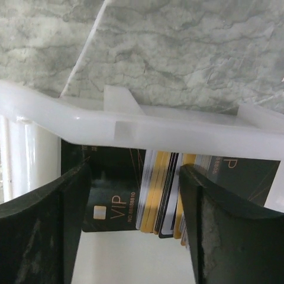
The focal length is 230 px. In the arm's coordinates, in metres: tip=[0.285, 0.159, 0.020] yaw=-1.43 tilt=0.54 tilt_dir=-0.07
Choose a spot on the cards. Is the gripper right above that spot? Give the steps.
Cards: pixel (157, 198)
Going straight down, the gripper lands at: (138, 166)
Offset right in the picture ≈ 0.012 m
Offset up in the picture ≈ -0.023 m
Picture right, in the arm's axes = (cos(yaw), sin(yaw)) = (cos(-1.43), sin(-1.43)) = (0.140, -0.990)
Picture up, in the arm's axes = (-sin(yaw), cos(yaw)) = (0.990, 0.140)
Move = offset right * picture right + offset up * picture up = 0.012 * (0.140, -0.990) + (-0.023) * (0.990, 0.140) = (-0.021, -0.015) m
Target = tip + move = (0.285, 0.159) + (-0.021, -0.015) = (0.264, 0.144) m
Distance to move = sqrt((-0.021)^2 + (-0.015)^2) = 0.026 m
Lined up (within 0.02 m)? 0.026 >= 0.02, so no
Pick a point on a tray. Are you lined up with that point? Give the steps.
Tray: pixel (145, 127)
Going straight down, the gripper lands at: (138, 166)
Offset right in the picture ≈ -0.005 m (as if seen from straight overhead; perspective puts the point's pixel right of the landing spot)
Offset up in the picture ≈ 0.046 m
Picture right, in the arm's axes = (cos(yaw), sin(yaw)) = (cos(-1.43), sin(-1.43)) = (0.140, -0.990)
Picture up, in the arm's axes = (-sin(yaw), cos(yaw)) = (0.990, 0.140)
Move = offset right * picture right + offset up * picture up = -0.005 * (0.140, -0.990) + 0.046 * (0.990, 0.140) = (0.045, 0.011) m
Target = tip + move = (0.285, 0.159) + (0.045, 0.011) = (0.330, 0.170) m
Distance to move = sqrt(0.045^2 + 0.011^2) = 0.046 m
Lined up (within 0.02 m)? 0.046 >= 0.02, so no
